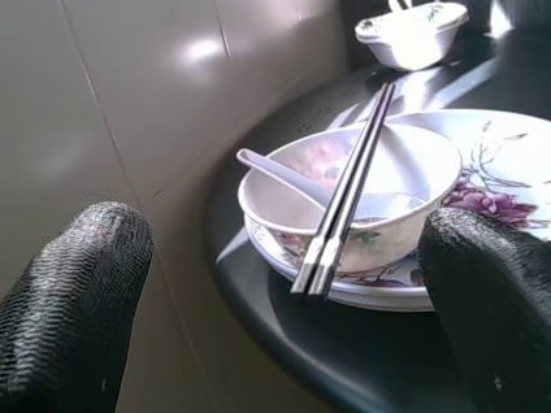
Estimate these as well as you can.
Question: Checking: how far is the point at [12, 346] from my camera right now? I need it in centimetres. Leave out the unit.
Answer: 6.1

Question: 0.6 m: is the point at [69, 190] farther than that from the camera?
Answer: nope

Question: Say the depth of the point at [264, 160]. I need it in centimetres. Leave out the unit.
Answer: 36.0

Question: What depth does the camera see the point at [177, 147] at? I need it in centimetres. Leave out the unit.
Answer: 49.8

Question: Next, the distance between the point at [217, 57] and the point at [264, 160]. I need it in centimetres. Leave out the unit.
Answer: 23.4

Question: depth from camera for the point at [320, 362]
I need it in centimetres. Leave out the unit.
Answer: 28.4

